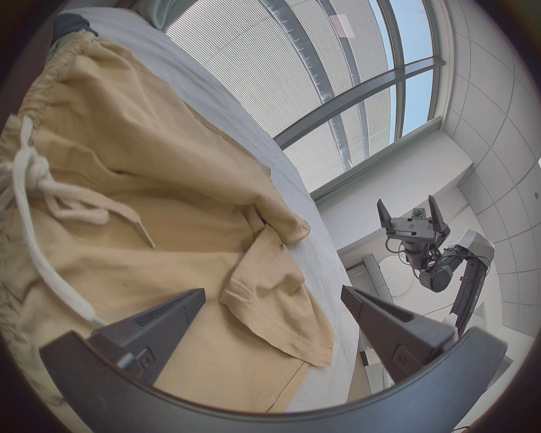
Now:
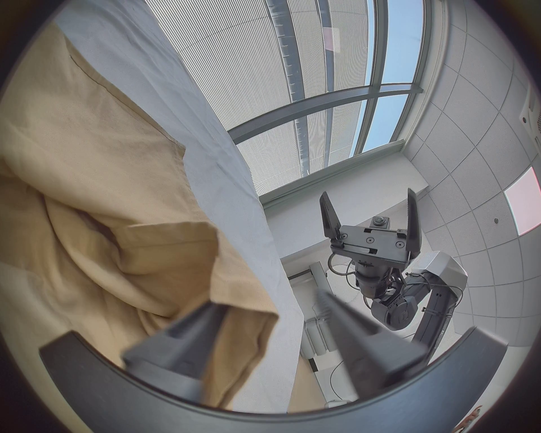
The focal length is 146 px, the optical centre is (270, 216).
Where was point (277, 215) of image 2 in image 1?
[329, 209]
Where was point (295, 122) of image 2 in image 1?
[330, 120]
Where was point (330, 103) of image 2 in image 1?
[361, 96]
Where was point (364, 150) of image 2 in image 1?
[404, 134]
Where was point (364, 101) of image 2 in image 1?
[393, 86]
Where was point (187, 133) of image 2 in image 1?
[262, 155]
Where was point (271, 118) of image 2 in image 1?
[310, 121]
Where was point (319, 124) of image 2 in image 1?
[353, 116]
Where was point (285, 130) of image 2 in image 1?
[323, 130]
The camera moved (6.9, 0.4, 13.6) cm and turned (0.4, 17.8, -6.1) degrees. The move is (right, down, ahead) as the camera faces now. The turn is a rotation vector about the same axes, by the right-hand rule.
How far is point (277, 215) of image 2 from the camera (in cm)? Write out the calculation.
In image 1: (329, 209)
Lens distortion: small
Corrected for the turn = (329, 209) rotated by (-0.4, -17.8, 6.1) degrees = (281, 214)
Disparity in x = 281 - 277 = 4 px, too small to triangulate
Depth by eye: about 205.6 cm
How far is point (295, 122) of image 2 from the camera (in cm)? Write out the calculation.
In image 1: (330, 120)
Lens distortion: too large to triangulate
Depth by eye: about 122.5 cm
